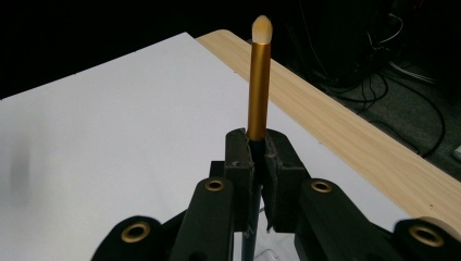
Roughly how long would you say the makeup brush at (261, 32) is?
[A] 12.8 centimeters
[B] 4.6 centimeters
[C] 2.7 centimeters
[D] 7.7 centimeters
B
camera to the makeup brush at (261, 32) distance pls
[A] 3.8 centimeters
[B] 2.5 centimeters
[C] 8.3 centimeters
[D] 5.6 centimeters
C
